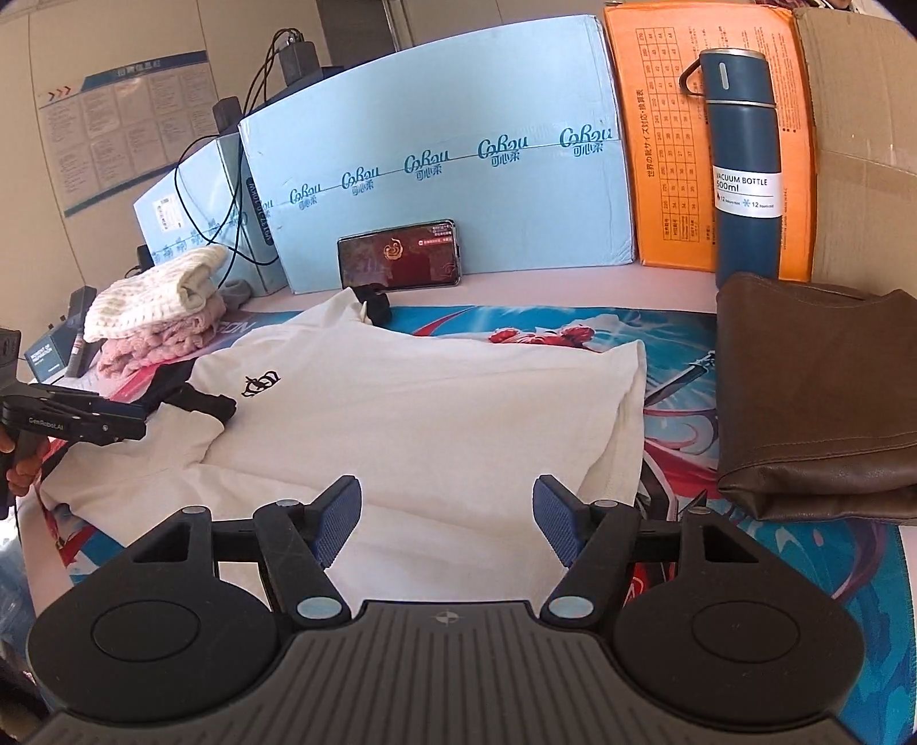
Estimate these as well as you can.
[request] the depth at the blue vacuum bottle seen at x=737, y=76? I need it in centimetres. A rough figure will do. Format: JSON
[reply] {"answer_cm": 21}
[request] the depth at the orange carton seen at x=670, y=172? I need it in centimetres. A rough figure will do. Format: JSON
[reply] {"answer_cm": 34}
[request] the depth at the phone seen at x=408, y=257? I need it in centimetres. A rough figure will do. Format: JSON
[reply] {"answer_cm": 48}
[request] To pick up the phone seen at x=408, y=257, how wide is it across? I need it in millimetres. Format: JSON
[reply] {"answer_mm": 74}
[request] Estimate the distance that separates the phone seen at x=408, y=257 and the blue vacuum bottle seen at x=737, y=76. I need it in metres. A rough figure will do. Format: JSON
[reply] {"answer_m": 0.40}
